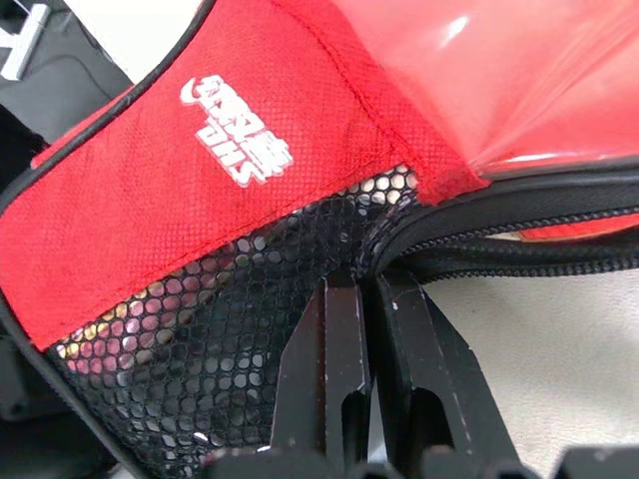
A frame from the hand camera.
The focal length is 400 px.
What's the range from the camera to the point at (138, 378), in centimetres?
10.1 cm.
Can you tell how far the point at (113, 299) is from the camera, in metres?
0.105 m.
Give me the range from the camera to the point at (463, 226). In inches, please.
3.3 in.
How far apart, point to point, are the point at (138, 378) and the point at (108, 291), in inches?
1.0 in.
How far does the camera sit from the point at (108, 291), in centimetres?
10.7 cm.
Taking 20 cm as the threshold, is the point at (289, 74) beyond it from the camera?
No.
